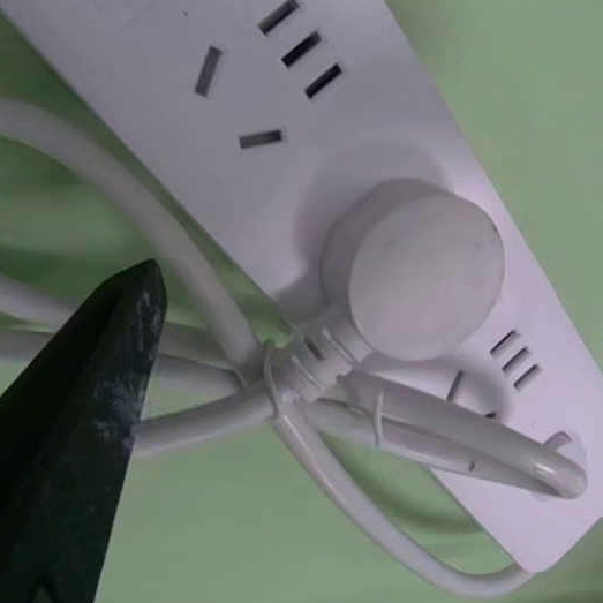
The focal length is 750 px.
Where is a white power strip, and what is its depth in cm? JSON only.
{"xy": [230, 49], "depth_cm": 11.5}
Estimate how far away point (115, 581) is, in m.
0.179
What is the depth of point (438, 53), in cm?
16.6
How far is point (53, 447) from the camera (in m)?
0.081
